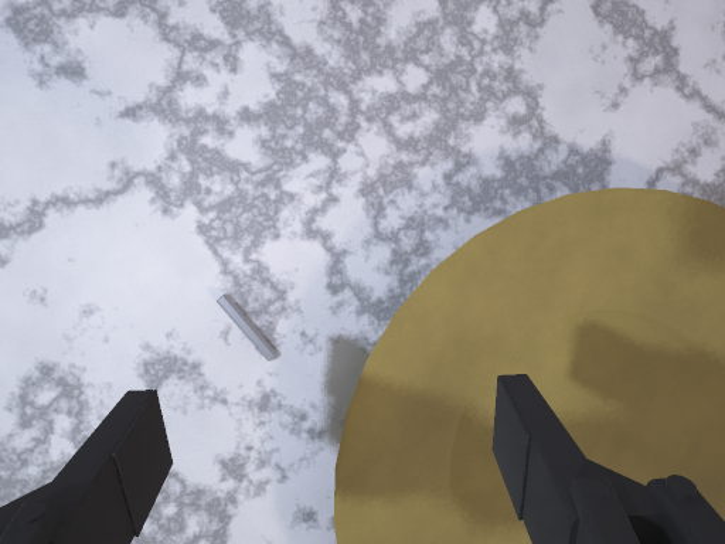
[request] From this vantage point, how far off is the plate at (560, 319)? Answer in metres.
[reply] 0.235
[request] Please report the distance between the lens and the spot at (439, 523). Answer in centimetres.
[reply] 22.8
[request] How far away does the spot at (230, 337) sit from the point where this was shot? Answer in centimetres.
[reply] 21.9
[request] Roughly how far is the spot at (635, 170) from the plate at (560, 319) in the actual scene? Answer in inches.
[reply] 3.3
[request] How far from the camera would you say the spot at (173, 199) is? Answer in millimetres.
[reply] 214
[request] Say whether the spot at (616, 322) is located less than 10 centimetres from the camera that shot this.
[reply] no
